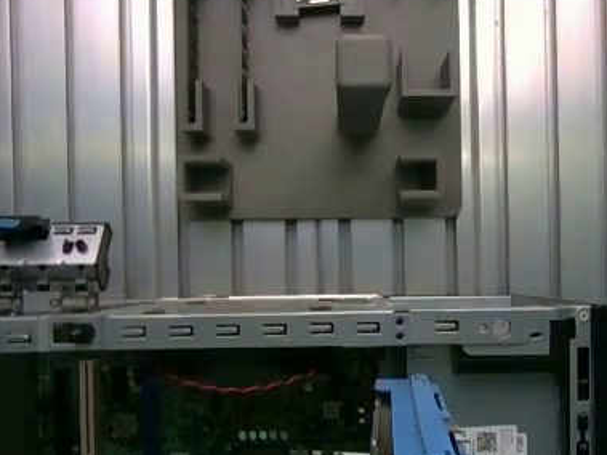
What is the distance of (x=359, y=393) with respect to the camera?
1.463 ft

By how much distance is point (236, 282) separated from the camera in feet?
1.572

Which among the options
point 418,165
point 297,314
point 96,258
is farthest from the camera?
point 418,165

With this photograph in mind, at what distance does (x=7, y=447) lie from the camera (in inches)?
16.43

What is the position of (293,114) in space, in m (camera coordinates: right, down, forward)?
(-0.006, -0.082, 0.476)

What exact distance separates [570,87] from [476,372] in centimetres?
27.2

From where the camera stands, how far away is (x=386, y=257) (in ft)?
1.542

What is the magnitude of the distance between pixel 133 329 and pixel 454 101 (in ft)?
0.954

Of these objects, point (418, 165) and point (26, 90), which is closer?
point (418, 165)

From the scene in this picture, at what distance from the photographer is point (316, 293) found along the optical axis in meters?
0.471

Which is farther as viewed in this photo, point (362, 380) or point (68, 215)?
point (68, 215)

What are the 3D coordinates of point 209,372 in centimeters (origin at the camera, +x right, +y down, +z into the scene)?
(-6.7, 10.4, 45.6)

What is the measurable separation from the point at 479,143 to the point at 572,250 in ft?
0.356

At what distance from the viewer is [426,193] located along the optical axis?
0.428 m

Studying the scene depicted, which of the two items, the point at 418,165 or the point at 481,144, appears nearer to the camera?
the point at 418,165

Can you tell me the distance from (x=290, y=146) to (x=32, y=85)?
0.644 feet

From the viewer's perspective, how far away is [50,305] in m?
0.357

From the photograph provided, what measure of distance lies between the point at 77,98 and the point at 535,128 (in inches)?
13.52

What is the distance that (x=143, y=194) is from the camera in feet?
1.610

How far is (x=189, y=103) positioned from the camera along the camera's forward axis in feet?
1.511

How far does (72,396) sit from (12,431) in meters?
0.046

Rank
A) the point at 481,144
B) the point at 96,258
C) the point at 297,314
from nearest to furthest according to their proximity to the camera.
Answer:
1. the point at 297,314
2. the point at 96,258
3. the point at 481,144

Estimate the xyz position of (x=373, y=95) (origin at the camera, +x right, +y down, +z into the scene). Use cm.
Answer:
(3.9, -7.2, 35.1)
